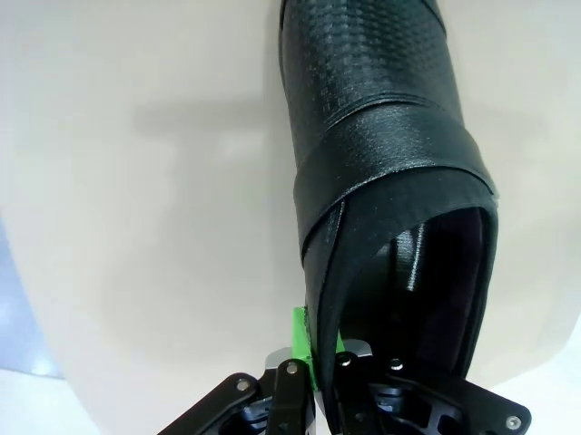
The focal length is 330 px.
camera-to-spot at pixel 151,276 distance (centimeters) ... 20.6
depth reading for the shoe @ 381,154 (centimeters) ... 8.7
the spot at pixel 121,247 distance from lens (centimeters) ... 19.5
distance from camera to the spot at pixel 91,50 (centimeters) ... 15.0
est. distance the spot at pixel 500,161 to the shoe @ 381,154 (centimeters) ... 19.0
